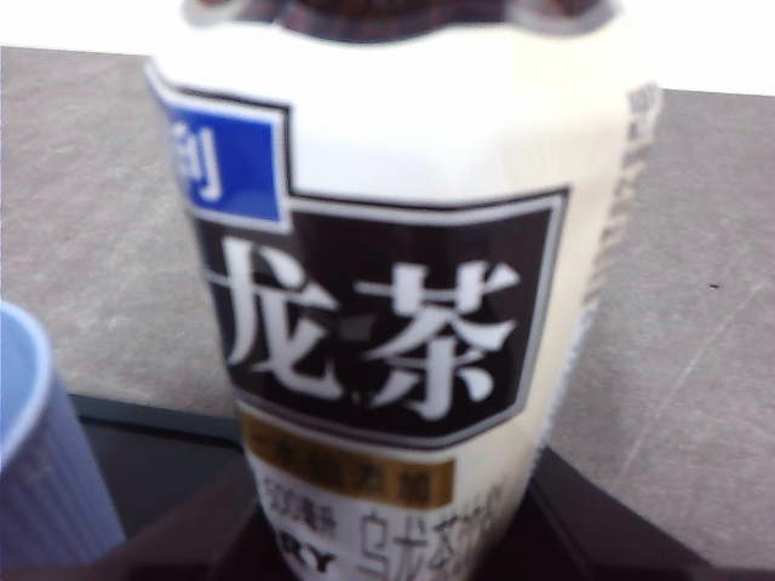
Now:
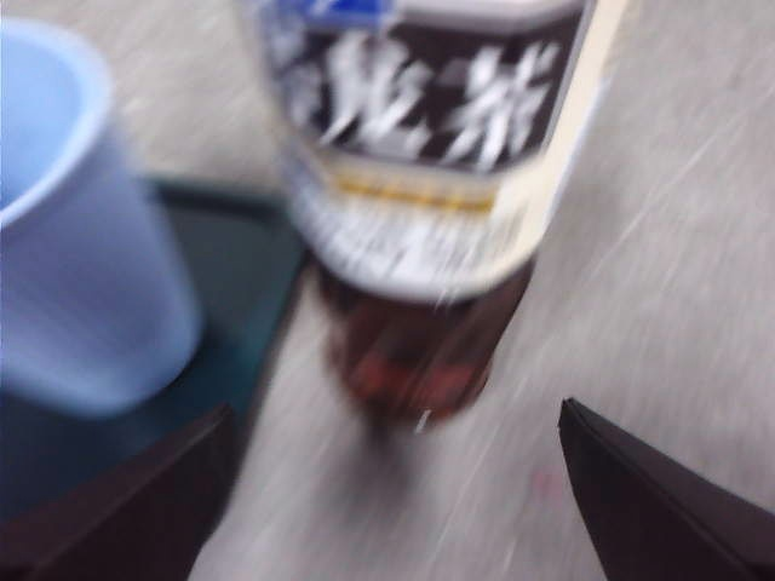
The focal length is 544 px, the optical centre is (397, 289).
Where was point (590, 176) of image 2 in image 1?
[582, 395]
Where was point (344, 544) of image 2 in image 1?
out of view
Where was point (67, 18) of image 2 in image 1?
[60, 236]
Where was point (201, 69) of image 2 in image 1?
[187, 286]
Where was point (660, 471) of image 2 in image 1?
on the gripper
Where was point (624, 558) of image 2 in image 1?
on the gripper
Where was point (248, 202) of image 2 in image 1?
[218, 434]
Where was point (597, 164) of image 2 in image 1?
[588, 381]
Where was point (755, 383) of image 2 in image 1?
out of view
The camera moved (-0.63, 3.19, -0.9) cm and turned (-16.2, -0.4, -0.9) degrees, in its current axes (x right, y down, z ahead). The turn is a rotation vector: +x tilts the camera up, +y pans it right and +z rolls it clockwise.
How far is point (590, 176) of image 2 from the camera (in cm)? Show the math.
In image 1: (582, 395)
Lens distortion: small
Without the rotation = (582, 395) rotated by (16.2, 0.4, 0.9) degrees = (583, 243)
Shift in y = 243 - 176 = 67 px
Pixels from centre = 243 - 289 = -46 px
Depth = (focal length * move down - pixels from centre * move ahead) / shift = (544 * 3.19 - (-46) * (-0.9)) / 67 = (1735.36 - 41.4) / 67 = 1693.96 / 67 = 25.3 cm
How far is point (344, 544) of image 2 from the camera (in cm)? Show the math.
In image 1: out of view, so can't triangulate
Estimated depth ~ 17.6 cm
